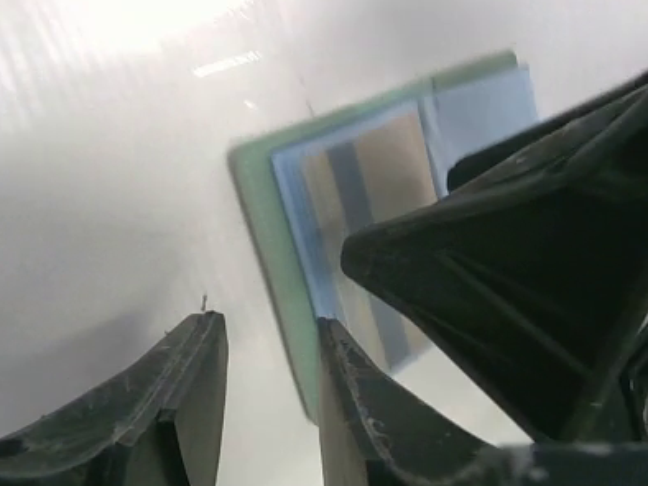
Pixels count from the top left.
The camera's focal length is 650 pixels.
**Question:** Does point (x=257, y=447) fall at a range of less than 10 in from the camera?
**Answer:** Yes

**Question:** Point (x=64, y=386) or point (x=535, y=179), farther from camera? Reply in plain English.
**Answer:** Between point (x=535, y=179) and point (x=64, y=386), the one that lies farther from the camera is point (x=64, y=386).

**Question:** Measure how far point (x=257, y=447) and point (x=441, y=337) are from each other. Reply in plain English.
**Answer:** The vector from point (x=257, y=447) to point (x=441, y=337) has a length of 3.3 in.

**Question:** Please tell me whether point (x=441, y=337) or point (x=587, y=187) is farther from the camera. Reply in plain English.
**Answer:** Of point (x=441, y=337) and point (x=587, y=187), the camera is farther from point (x=441, y=337).

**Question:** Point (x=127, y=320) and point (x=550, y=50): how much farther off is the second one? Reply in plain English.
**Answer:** Point (x=550, y=50) is farther from the camera than point (x=127, y=320) by 5.2 in.

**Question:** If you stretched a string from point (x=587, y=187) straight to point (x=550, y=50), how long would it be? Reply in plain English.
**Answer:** From point (x=587, y=187) to point (x=550, y=50) it is 8.4 in.

